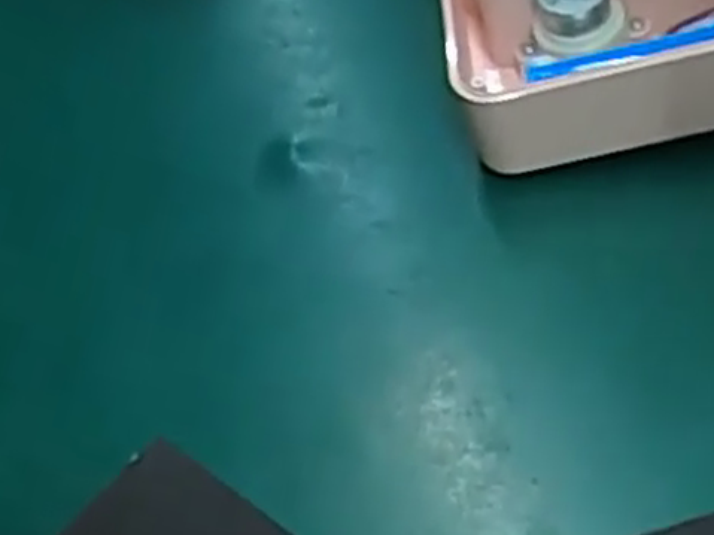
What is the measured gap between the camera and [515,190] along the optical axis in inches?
15.01

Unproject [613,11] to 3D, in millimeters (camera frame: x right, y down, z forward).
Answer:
(88, -88, 370)

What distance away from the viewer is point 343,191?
0.409 m

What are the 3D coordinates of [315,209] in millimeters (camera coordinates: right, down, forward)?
(-14, -21, 411)

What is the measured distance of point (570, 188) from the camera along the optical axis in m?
0.377

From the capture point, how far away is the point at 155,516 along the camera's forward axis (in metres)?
0.331

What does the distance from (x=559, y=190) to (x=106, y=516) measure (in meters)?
0.181

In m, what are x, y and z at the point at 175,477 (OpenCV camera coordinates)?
(-0.054, 0.063, 0.336)

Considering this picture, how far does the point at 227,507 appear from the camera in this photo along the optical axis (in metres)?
0.327

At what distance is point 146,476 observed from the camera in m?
0.338

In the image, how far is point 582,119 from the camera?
1.164 feet

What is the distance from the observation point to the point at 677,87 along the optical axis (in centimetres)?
34.1

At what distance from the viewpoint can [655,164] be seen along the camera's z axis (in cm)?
36.8
